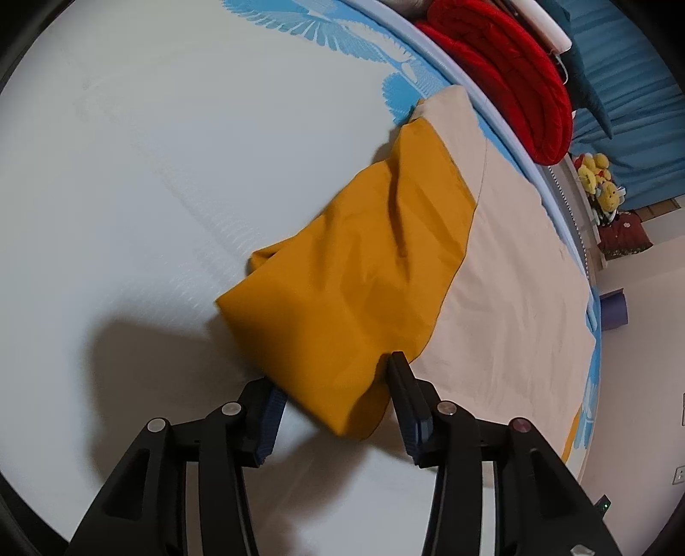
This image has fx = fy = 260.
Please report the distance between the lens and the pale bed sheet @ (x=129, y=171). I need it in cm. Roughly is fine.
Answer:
About 10 cm.
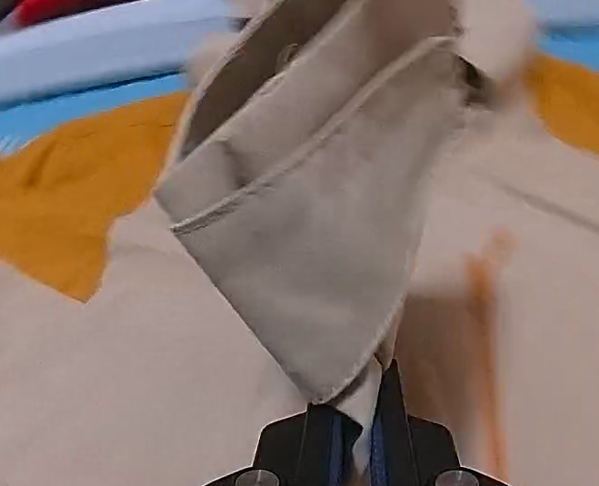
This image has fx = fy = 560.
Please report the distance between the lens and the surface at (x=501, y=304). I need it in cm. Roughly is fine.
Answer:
About 26 cm.
